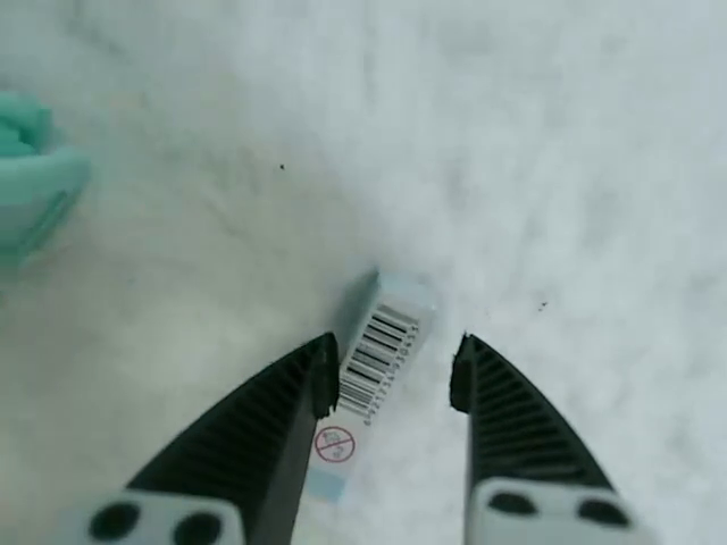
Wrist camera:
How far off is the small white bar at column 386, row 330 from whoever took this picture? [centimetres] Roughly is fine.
14 centimetres
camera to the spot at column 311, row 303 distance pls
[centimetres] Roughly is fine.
15 centimetres
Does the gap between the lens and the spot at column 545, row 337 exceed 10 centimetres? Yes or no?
yes
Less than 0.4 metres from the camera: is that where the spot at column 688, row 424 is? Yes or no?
yes
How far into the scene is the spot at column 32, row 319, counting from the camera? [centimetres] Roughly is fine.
16 centimetres
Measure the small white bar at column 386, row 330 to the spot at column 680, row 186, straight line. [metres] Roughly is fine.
0.09 metres
